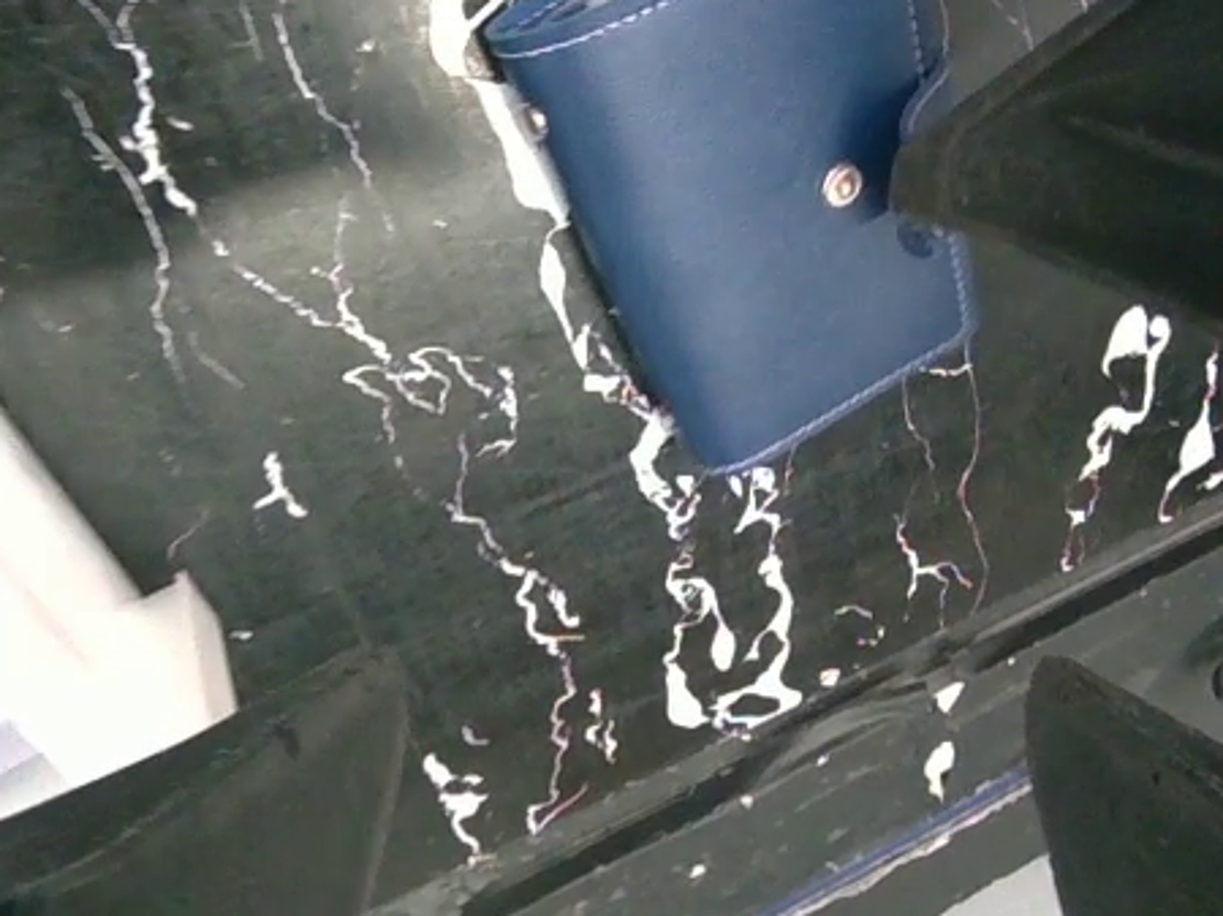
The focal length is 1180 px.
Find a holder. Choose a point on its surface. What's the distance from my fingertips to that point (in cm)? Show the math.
Where the fingertips would meet: pixel (707, 676), depth ~ 14.9 cm
Holder: pixel (737, 145), depth ~ 21.4 cm
Ahead = object depth - fingertip depth = 21.4 - 14.9 = 6.5 cm
Right of the fingertips ~ 0.5 cm
Down from the fingertips ~ -8.9 cm
Distance = sqrt(ahead**2 + right**2 + down**2) = sqrt(6.5**2 + 0.5**2 + (-8.9)**2) = 11.0 cm
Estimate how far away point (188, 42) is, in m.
0.185
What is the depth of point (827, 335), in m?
0.245
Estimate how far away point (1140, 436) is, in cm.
34.8
